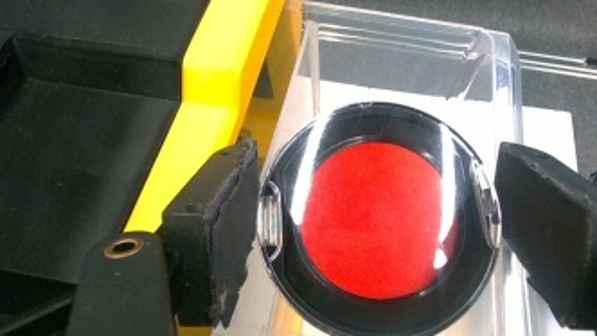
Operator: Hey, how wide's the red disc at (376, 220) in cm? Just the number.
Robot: 3.0
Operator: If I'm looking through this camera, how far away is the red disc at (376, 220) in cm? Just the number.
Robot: 8.5
